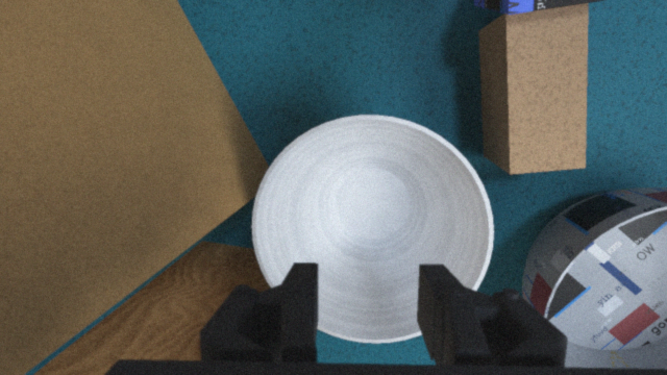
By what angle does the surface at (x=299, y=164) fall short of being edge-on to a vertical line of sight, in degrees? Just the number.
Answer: 28
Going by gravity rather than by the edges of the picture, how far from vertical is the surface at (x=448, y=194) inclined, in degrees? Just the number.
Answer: 30
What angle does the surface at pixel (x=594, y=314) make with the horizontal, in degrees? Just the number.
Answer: 0
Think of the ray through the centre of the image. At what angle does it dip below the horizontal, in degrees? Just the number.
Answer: 75
